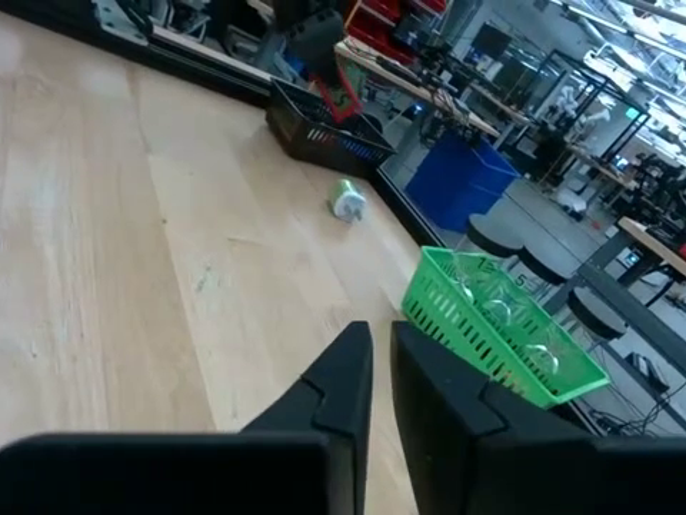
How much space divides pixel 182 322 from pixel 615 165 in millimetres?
5130

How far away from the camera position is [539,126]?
4729 millimetres

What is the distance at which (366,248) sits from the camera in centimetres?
46.2

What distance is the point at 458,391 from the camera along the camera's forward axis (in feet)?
0.230

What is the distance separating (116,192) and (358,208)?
0.234 m

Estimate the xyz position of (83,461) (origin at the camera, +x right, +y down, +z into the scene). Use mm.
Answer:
(-20, 16, 34)

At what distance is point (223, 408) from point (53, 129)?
256 mm

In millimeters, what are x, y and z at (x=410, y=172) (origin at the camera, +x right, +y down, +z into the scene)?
(516, -648, 3548)

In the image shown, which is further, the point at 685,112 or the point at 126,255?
the point at 685,112

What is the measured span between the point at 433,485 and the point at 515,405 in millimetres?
21

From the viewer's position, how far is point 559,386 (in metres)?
0.369

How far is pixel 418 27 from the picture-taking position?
416.9cm

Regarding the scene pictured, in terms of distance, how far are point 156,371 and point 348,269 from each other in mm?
211

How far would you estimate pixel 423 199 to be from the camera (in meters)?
3.368

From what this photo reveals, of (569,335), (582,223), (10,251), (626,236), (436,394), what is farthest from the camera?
(582,223)

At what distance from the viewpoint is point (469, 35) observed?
4872 mm

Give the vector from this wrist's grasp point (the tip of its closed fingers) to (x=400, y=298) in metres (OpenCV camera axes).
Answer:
(0.044, 0.017, 0.310)

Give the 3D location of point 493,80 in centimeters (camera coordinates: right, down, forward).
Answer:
(155.7, -182.5, 480.9)

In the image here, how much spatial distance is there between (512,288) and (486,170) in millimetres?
2824

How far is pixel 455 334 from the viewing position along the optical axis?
1.186ft

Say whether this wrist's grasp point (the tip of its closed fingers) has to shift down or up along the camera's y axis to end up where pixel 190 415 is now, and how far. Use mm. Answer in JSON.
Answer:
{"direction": "down", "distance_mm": 56}

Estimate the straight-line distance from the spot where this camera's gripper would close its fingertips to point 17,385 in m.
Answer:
0.167

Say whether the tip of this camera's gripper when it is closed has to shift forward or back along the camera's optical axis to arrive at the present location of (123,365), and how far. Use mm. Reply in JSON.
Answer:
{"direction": "forward", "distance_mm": 111}

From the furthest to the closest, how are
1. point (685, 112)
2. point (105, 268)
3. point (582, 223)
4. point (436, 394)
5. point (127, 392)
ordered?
point (582, 223), point (685, 112), point (105, 268), point (127, 392), point (436, 394)

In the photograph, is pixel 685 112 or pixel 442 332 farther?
pixel 685 112

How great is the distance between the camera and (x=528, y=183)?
16.009 ft

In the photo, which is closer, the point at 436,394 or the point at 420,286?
the point at 436,394
